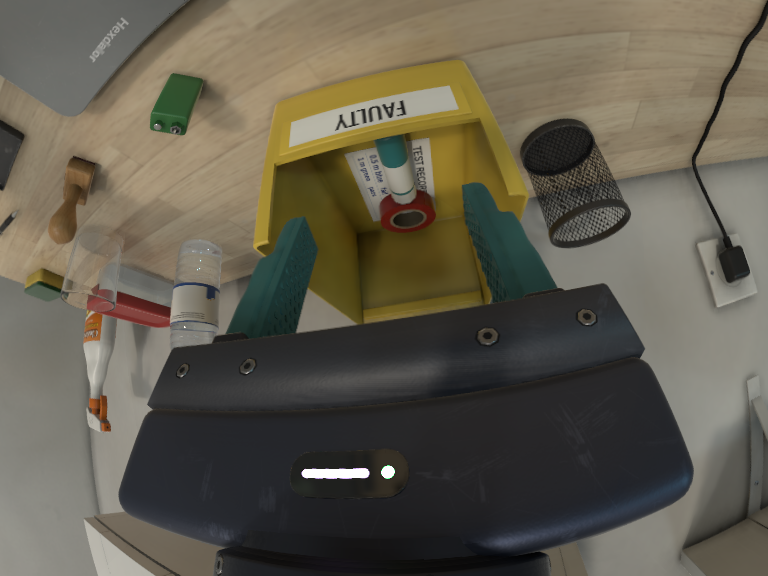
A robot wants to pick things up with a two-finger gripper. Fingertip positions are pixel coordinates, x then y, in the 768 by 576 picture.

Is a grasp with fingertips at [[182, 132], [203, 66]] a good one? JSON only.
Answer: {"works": true}

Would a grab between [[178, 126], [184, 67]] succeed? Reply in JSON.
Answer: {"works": true}

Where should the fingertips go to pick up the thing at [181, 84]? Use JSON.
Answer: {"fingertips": [[138, 89], [220, 107]]}

